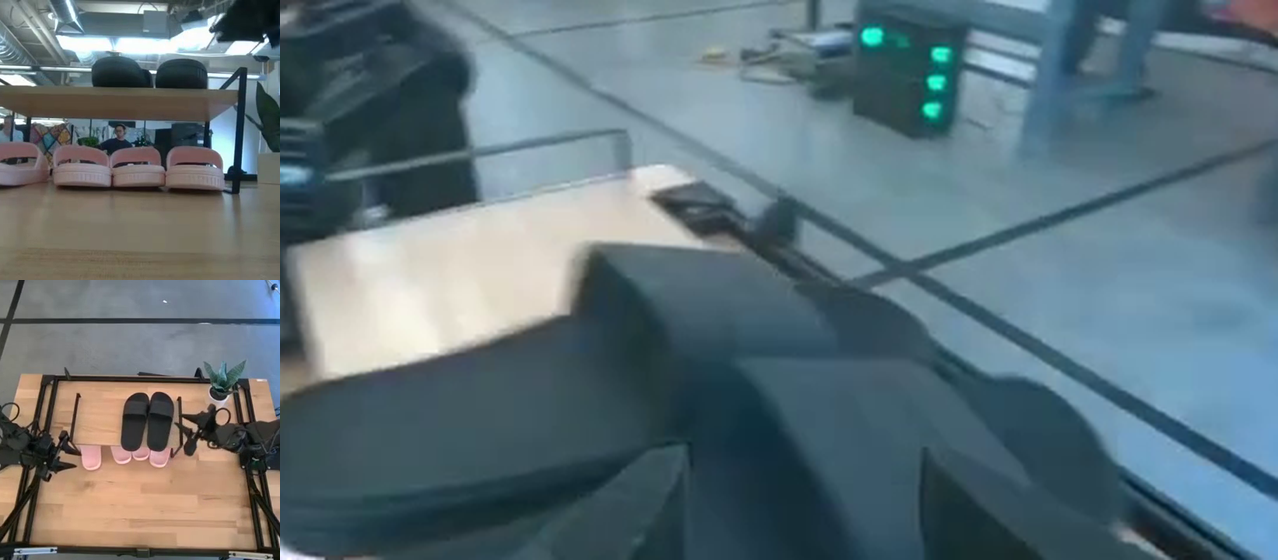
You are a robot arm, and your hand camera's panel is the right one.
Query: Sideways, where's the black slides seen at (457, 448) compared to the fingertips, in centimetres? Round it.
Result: 10 cm to the left
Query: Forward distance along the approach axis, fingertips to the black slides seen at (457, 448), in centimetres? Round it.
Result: 12 cm
